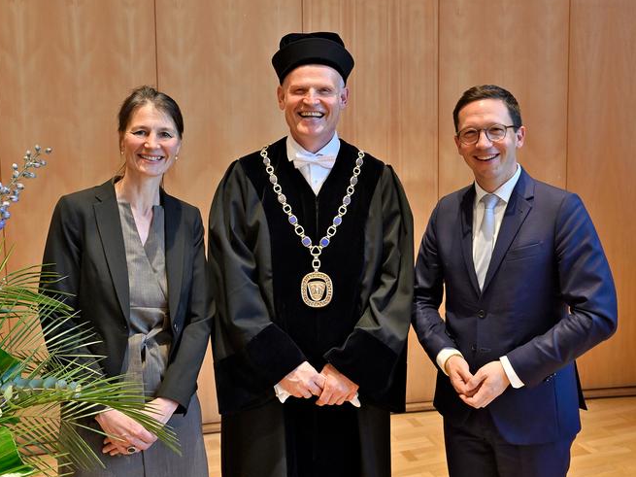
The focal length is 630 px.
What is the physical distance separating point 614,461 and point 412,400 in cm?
140

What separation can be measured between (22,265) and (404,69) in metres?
2.94

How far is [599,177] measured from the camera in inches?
193

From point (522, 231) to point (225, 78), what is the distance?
8.83ft

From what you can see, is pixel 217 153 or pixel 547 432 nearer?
pixel 547 432

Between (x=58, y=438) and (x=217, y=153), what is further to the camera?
(x=217, y=153)

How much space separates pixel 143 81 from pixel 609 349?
405 cm

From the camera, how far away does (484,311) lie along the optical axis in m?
2.17

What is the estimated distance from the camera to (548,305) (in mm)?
2169

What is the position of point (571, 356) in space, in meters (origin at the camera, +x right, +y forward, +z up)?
(0.82, 2.06, -0.38)

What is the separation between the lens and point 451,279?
2.27 m

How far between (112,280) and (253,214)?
56 cm

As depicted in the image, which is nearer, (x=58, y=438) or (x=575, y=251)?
(x=58, y=438)

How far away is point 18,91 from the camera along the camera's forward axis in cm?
394

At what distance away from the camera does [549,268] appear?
2141mm

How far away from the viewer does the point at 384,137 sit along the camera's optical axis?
4541mm

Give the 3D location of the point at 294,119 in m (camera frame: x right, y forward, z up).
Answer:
(-0.08, 2.25, 0.42)

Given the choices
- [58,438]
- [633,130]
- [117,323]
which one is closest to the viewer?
[58,438]

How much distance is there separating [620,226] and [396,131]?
1.96 m

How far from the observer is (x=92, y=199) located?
2.16m

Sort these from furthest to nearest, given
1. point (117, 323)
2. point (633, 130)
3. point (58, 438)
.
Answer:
point (633, 130) → point (117, 323) → point (58, 438)

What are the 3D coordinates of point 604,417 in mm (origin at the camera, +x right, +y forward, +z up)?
(2071, 4646, -1293)

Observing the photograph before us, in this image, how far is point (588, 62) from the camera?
482 centimetres
